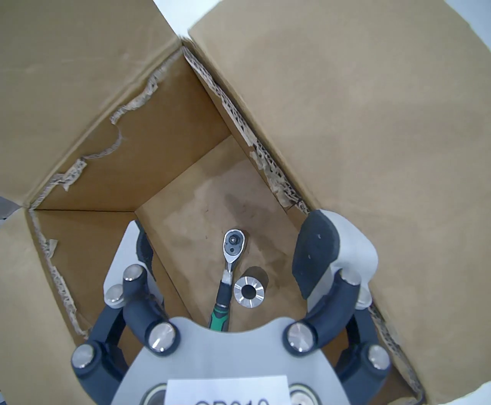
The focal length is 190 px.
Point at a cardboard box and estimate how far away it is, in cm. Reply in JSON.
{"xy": [357, 110], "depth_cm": 9.5}
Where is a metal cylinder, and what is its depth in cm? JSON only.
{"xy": [249, 288], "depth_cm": 25.3}
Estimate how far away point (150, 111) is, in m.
0.173
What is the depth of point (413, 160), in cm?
8.7
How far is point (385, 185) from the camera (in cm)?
9.2
